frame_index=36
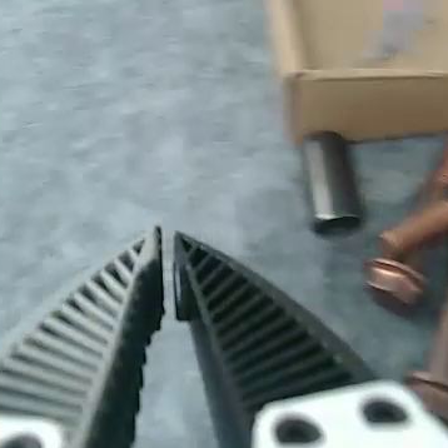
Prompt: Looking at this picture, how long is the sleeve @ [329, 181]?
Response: Around 3.4cm

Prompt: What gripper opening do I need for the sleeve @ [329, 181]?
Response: Around 1.7cm

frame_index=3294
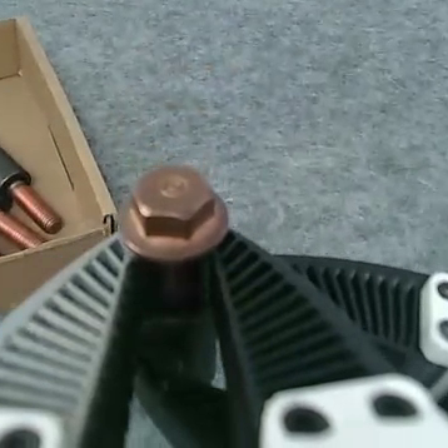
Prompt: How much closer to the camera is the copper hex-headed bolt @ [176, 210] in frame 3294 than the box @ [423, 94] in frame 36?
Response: 8.0cm

